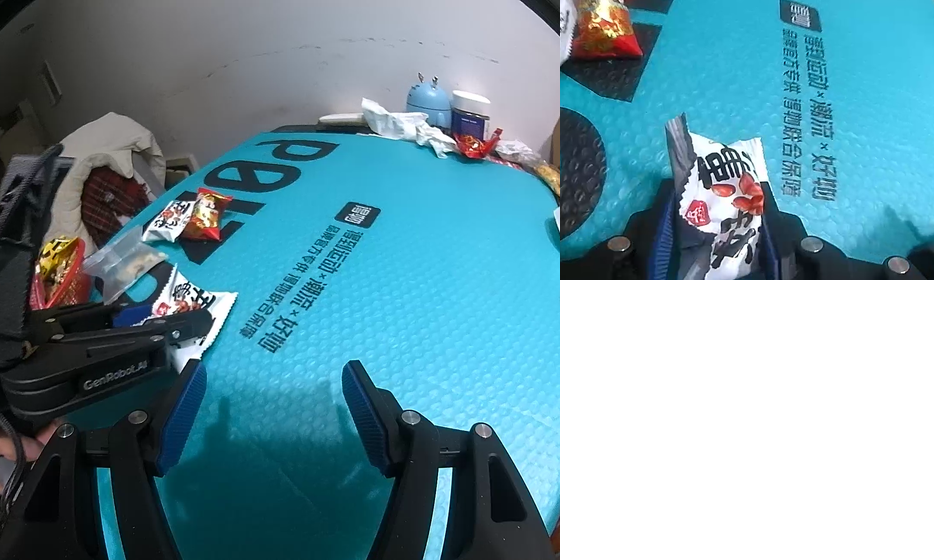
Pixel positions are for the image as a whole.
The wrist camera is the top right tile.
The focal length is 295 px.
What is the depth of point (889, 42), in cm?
24.4
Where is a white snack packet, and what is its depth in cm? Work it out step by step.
Position in the image: (728, 211)
Endpoints: (674, 209), (763, 205)
Span in pixels = sqrt((763 - 674)**2 + (209 - 205)**2) = 89 px
Actual span ~ 3.2 cm
Depth = focal length * actual span / span in pixels = 295 * 3.2 / 89 = 10.6 cm
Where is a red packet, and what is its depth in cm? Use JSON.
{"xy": [603, 24], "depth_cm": 16.3}
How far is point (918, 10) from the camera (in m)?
0.29
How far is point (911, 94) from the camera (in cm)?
20.9
